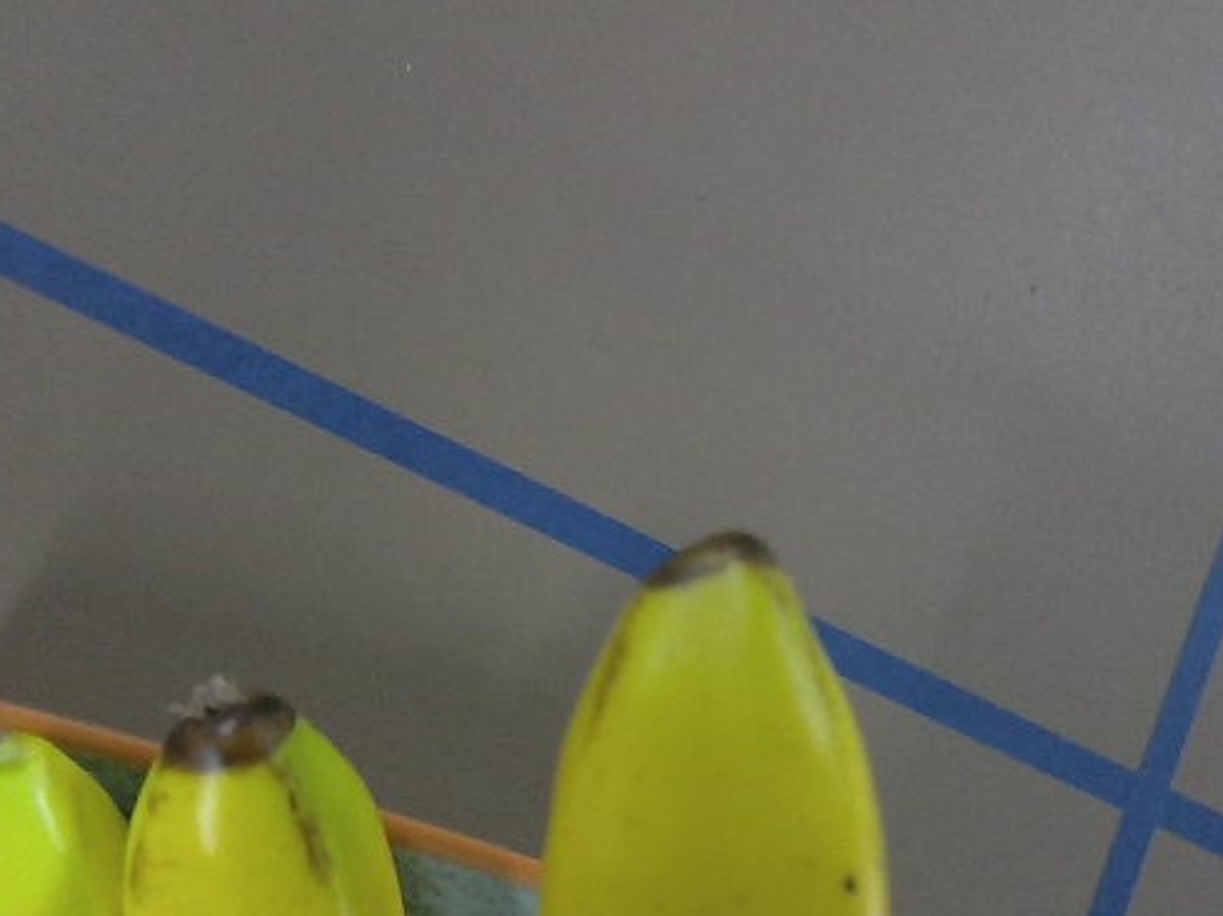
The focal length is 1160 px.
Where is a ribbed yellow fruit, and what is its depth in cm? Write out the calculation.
Position in the image: (715, 894)
Edges: (545, 854), (882, 854)
Apparent size = 882 − 545 = 337 px
Physical size ≈ 3.5 cm
Depth = focal length × physical size ÷ apparent size = 1160 × 3.5 ÷ 337 = 12.0 cm
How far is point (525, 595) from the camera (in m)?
0.255
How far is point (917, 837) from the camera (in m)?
0.275
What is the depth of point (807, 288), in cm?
27.5
